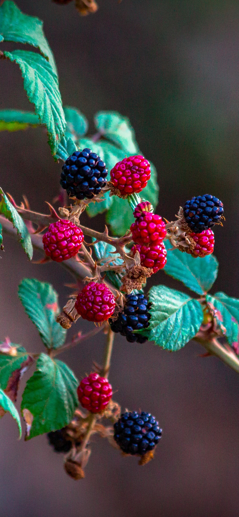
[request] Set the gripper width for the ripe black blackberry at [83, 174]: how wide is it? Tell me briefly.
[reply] Just about 16 millimeters.
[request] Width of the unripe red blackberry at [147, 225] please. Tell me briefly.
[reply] I'd say 11 millimeters.
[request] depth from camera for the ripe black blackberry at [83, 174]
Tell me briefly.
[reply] I'd estimate 207 millimeters.
